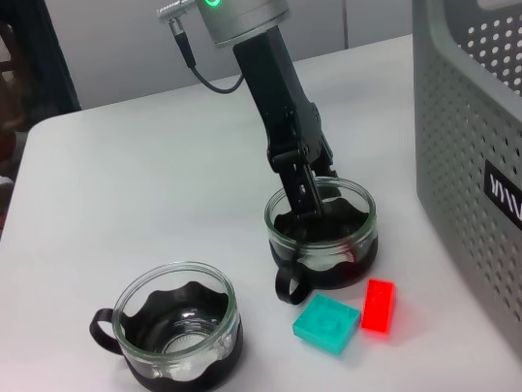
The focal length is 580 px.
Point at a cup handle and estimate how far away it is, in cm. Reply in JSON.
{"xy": [291, 271], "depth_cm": 37.9}
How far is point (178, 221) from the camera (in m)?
0.493
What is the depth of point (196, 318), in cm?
38.3
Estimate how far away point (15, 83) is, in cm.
247.9
